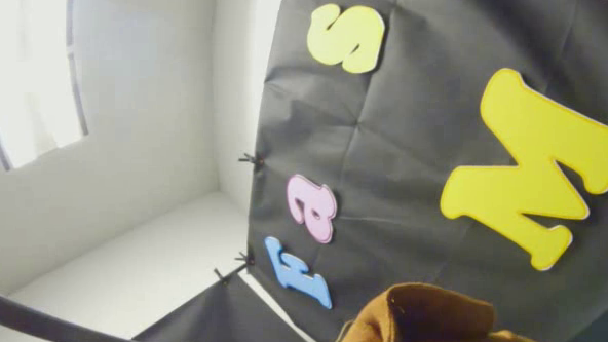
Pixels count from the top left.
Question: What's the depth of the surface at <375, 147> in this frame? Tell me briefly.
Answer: Maybe 773 mm.

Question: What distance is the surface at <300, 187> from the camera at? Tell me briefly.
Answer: 1039 mm or so.

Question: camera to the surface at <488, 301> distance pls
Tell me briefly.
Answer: The surface at <488, 301> sits about 567 mm away.

